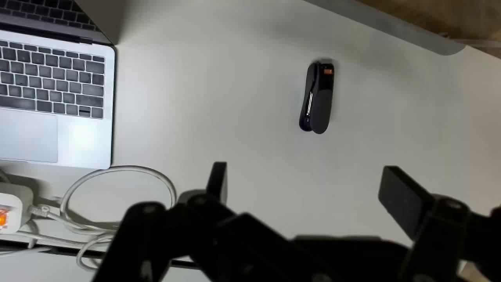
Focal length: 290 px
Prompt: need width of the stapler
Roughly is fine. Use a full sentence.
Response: The physical width of the stapler comes out to 5 centimetres.

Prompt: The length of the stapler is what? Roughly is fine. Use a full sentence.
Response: Tip to tip, the stapler measures about 12 centimetres.

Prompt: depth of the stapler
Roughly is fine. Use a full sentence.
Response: The z-distance from the camera to the stapler is 51 centimetres.

